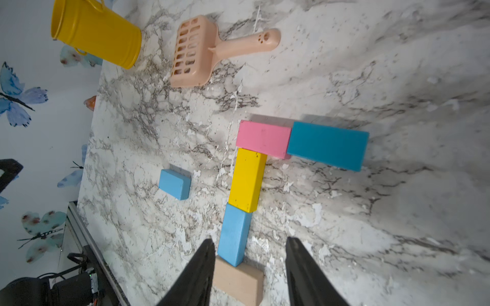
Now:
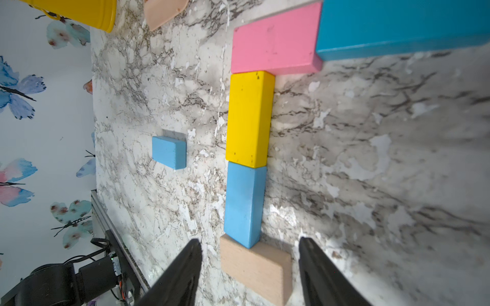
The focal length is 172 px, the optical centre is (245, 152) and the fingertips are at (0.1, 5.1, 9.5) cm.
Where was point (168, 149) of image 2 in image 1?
[176, 183]
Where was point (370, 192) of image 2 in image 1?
[311, 235]
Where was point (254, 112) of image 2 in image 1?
[252, 177]
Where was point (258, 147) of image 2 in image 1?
[253, 199]
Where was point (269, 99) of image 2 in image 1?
[262, 170]
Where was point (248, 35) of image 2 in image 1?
[249, 128]
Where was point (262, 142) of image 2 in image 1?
[255, 197]
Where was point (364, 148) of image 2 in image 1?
[309, 209]
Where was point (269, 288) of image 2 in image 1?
[247, 296]
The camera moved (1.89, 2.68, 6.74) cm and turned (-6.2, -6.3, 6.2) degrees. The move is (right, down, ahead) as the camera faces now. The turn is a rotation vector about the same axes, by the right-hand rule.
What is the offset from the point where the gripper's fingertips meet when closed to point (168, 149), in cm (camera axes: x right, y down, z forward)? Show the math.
Match in image 1: (176, 183)
Lens distortion: small
Corrected for the turn = (176, 183) rotated by (6.2, 6.3, -6.2) degrees = (200, 169)
Parallax in x = 200 - 168 = 32 px
Pixels from centre = 200 - 245 = -45 px
Depth = (focal length * move right - pixels from centre * move ahead) / parallax = (172 * 1.89 - (-45) * 6.74) / 32 = (325.08 - (-303.3)) / 32 = 628.38 / 32 = 19.6 cm
Right of the camera = (x - centre x) * depth / focal length = (168 - 245) * 19.6 / 172 = -8.8 cm
Down from the camera = (y - centre y) * depth / focal length = (149 - 152) * 19.6 / 172 = -0.3 cm
From the fingertips = (right, down, depth) - fingertips = (-8.8, -0.3, 19.6) - (0.1, 5.1, 9.5) = (-8.9, -5.4, 10.1) cm
Between the fingers? no
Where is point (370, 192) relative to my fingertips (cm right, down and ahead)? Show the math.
Match in image 1: (311, 235)
Lens distortion: small
Corrected for the turn = (311, 235) rotated by (6.2, 6.3, -6.2) degrees = (338, 208)
Parallax in x = 338 - 370 = -32 px
Pixels from centre = 338 - 245 = 93 px
Depth = (focal length * move right - pixels from centre * move ahead) / parallax = (172 * 1.89 - 93 * 6.74) / (-32) = (325.08 - 626.82) / (-32) = -301.74 / (-32) = 9.4 cm
Right of the camera = (x - centre x) * depth / focal length = (370 - 245) * 9.4 / 172 = 6.8 cm
Down from the camera = (y - centre y) * depth / focal length = (192 - 152) * 9.4 / 172 = 2.2 cm
From the fingertips = (right, down, depth) - fingertips = (6.8, 2.2, 9.4) - (0.1, 5.1, 9.5) = (6.7, -2.9, -0.1) cm
Between the fingers? no
